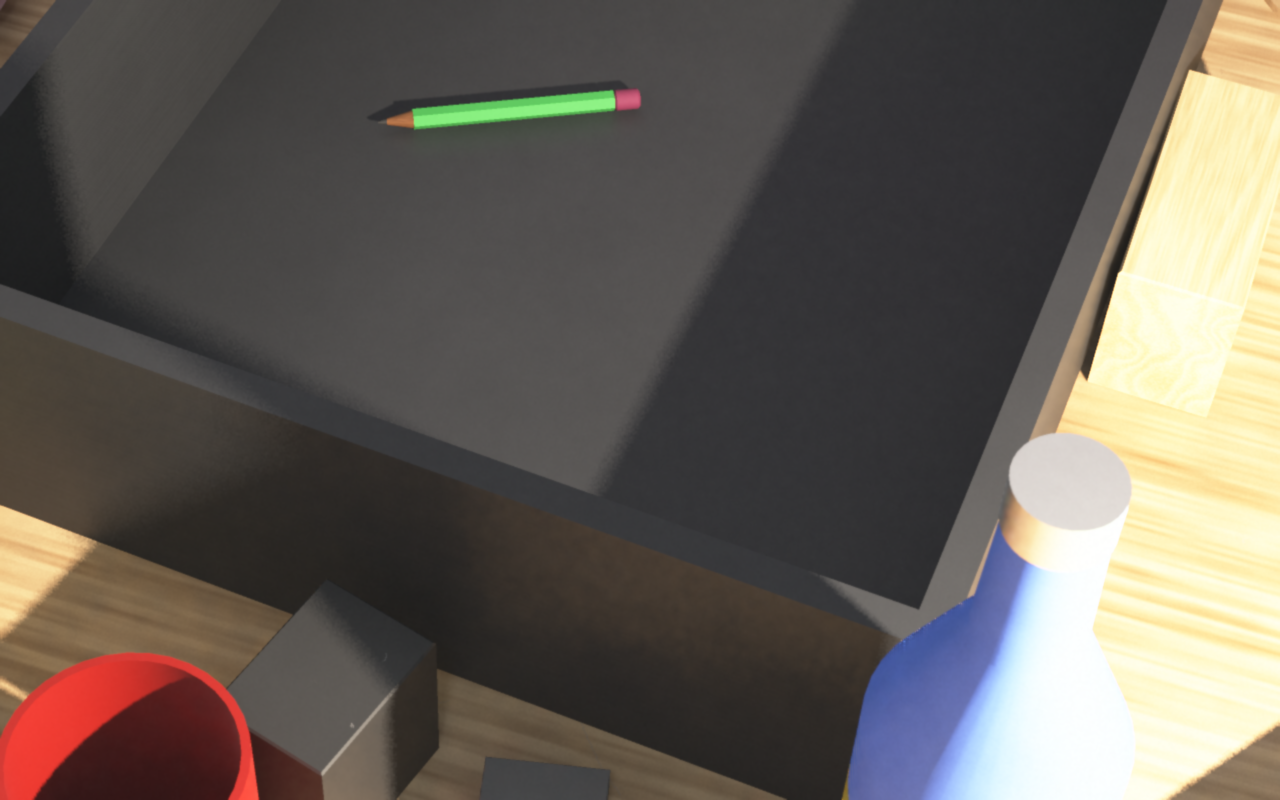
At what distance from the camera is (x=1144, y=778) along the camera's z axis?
0.926m

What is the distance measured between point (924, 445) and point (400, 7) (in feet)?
1.060

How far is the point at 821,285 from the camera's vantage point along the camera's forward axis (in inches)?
41.80

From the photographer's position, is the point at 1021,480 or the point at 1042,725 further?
the point at 1042,725

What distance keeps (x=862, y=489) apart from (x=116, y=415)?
11.29 inches

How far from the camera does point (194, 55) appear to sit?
1.083m

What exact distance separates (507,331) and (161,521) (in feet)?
0.563

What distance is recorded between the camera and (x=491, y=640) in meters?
0.912

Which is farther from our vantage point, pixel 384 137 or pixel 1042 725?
pixel 384 137

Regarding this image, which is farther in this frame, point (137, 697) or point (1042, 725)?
point (137, 697)

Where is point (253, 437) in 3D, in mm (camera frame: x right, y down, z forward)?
(-131, 13, 875)

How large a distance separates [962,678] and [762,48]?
0.522m

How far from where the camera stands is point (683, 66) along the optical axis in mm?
1138

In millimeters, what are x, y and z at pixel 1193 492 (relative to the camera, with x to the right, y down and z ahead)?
(216, 36, 1008)

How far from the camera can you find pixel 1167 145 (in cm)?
103.0

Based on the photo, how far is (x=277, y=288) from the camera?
1047 mm

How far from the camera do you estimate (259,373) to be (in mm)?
1020
